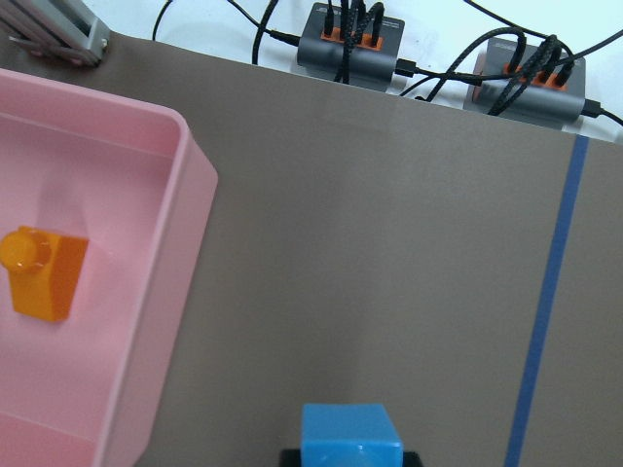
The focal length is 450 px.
**Question:** How far away from the viewer does the spot at pixel column 553, row 225 sit? I need it in m. A rough figure will do. Answer in JSON.
**Answer:** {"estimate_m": 0.33}

**Question:** Tell me if the spot at pixel column 474, row 162 is nearer to the camera than 0.2 meters. Answer in JSON.
**Answer:** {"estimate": false}

**Question:** How far is the spot at pixel column 78, row 342 from where the picture was taken? I need it in m. A rough figure will do. Answer in JSON.
**Answer:** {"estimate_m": 0.34}

**Question:** Would you say the spot at pixel column 469, row 179 sits under 0.2 meters away from the camera? Answer in JSON.
**Answer:** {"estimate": false}

**Question:** Which would the camera see as farther away: the spot at pixel column 112, row 84 or the spot at pixel column 574, row 29? Answer in JSON.
**Answer:** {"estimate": "spot at pixel column 574, row 29"}

